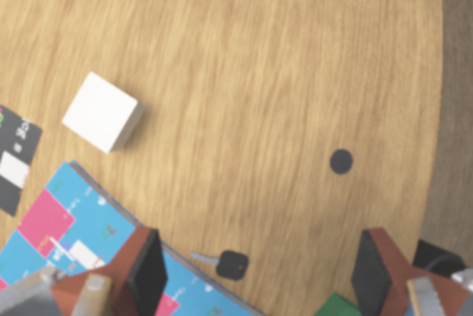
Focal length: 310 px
Q1. What's the forward offset of the coin from the fingertips along the tool axis?
A1. Roughly 16 centimetres

Q2. How far am I from the key, measured at the fingertips?
A2. Roughly 16 centimetres

Q3. the cube at (103, 114) or the card closer to fingers
A3. The cube

Q4. Can you confirm the jaws are lined up with the coin to within 4 centimetres? Answer yes or no.
A4. No

Q5. End effector frame, image vertical: up or down toward the book?
A5. Down

Q6. With respect to the gripper, is the spot at (420, 116) located on the left or on the right?
A6. Right

Q7. Determine the lateral and vertical displacement of the end effector required to align it with the spot at (171, 41) in the tool frame.
A7. 7 centimetres to the left and 6 centimetres up

